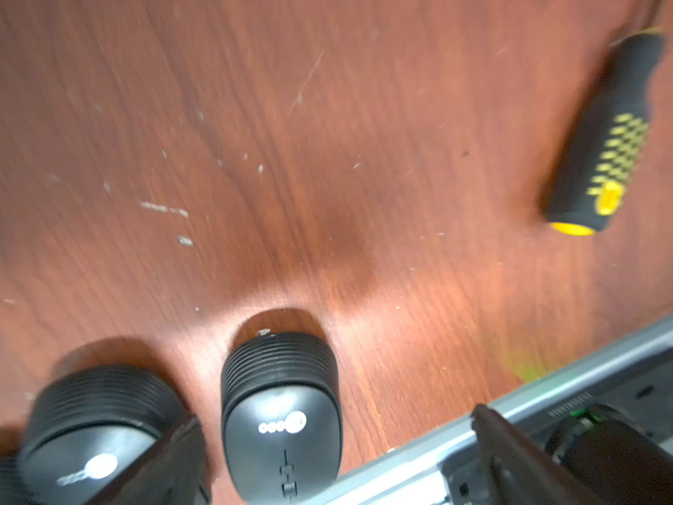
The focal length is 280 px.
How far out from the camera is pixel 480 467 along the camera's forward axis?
0.185 metres

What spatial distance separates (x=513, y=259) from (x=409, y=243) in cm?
7.0

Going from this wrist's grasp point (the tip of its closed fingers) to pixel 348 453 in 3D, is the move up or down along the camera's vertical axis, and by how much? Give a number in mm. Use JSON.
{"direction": "down", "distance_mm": 68}

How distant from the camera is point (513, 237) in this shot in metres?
0.169

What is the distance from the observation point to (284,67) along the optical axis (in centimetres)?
13.1

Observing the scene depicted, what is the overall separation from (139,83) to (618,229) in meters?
0.278

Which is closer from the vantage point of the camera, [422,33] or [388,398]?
[422,33]

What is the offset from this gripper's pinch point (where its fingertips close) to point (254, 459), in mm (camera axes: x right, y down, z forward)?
(-41, 38, 37)

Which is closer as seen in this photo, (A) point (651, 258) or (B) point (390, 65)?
(B) point (390, 65)

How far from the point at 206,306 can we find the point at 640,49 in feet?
0.844

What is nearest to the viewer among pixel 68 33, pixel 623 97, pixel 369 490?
pixel 68 33

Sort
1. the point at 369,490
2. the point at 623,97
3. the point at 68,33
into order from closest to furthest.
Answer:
the point at 68,33 → the point at 623,97 → the point at 369,490

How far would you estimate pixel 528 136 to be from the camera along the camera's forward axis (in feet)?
0.520

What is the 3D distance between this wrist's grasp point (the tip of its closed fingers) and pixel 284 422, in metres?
0.049

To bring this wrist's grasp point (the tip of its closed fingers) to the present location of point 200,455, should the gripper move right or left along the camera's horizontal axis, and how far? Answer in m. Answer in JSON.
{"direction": "left", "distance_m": 0.046}

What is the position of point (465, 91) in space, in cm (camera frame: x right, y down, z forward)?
(6.7, -7.8, 14.7)

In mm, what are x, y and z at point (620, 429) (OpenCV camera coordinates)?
(171, 99, 164)

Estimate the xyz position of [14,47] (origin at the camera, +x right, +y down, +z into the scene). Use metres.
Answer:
(-0.124, -0.074, 0.114)

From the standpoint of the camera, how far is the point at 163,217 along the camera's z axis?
0.440 ft

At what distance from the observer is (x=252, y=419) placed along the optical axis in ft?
0.418

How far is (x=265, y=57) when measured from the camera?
0.423 ft

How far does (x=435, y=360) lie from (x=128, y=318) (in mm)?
172

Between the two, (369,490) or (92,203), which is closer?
(92,203)

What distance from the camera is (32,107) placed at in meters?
0.118

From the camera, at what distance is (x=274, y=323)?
15.3 centimetres

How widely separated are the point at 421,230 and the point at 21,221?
186 mm

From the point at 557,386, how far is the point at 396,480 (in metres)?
0.127
